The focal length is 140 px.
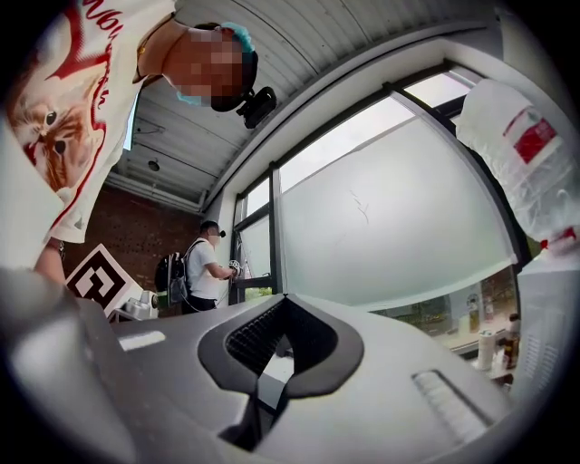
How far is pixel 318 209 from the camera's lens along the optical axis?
3.754 feet

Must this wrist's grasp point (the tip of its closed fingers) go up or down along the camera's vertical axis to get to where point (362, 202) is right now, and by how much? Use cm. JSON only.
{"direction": "up", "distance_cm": 23.8}

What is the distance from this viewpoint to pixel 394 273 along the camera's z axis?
0.653 meters

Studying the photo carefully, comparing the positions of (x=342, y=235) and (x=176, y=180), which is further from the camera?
(x=176, y=180)

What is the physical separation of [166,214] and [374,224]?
10.636 ft

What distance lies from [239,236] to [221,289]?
78.7 centimetres

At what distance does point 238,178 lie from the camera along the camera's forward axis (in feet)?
6.454

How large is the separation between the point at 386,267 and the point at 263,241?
4.146ft

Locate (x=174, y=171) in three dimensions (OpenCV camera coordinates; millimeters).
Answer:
(-2024, -1014, 1916)

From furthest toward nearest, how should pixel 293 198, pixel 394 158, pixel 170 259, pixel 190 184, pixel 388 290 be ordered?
pixel 190 184 → pixel 293 198 → pixel 170 259 → pixel 394 158 → pixel 388 290

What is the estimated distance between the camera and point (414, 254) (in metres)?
0.600

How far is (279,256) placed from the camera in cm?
124.4

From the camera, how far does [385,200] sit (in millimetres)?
778

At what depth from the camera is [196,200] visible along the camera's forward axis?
8.958ft

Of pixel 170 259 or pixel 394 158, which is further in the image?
pixel 170 259

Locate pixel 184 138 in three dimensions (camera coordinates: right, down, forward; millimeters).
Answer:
(-1468, -1280, 1447)

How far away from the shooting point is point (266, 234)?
1583mm

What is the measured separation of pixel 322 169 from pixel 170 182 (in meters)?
2.774

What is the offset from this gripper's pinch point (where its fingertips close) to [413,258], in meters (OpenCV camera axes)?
(0.703, 0.114, 0.492)

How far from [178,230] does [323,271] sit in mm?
2754

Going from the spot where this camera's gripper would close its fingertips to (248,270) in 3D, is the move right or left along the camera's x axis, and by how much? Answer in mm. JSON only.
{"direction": "left", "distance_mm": 507}

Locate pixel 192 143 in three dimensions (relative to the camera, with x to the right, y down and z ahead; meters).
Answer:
(-1.388, -1.234, 1.557)

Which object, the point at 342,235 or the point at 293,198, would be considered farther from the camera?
the point at 293,198

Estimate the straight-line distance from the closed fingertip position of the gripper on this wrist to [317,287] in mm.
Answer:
977

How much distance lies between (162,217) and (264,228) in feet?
7.101

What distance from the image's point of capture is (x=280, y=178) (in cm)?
168.2

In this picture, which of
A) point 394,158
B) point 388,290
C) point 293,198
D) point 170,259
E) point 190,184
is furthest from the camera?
point 190,184
